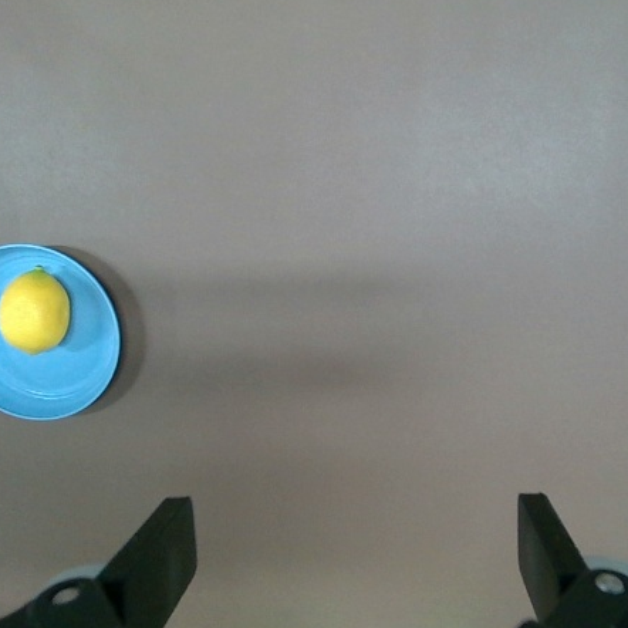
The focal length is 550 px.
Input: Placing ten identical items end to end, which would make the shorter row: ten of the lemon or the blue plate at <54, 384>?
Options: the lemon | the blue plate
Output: the lemon
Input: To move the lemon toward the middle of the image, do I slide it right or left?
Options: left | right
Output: right
